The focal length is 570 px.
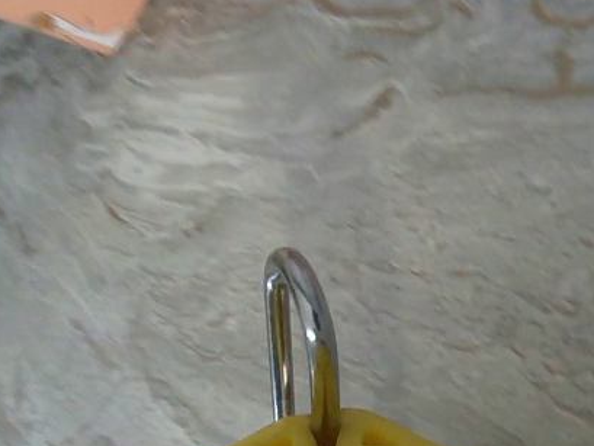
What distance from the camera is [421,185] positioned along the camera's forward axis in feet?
0.450

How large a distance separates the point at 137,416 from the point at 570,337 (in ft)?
0.549

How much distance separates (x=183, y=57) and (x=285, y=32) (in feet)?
0.187

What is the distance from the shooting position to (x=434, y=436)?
127 millimetres

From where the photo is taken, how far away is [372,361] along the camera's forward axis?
14.2 centimetres

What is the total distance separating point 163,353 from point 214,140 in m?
0.080

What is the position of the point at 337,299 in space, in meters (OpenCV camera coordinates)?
(0.011, 0.021, 0.153)

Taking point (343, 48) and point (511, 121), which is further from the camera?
point (343, 48)

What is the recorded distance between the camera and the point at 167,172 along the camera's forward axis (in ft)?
0.722

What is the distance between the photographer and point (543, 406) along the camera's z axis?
110 mm

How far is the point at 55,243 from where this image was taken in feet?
0.942

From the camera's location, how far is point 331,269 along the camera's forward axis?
155mm

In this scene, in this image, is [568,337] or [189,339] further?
[189,339]

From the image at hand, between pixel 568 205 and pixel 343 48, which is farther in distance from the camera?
pixel 343 48

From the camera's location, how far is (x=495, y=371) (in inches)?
4.66

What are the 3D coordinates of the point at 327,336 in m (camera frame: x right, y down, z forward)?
(0.005, 0.018, 0.090)

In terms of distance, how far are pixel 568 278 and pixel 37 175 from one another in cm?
28.5
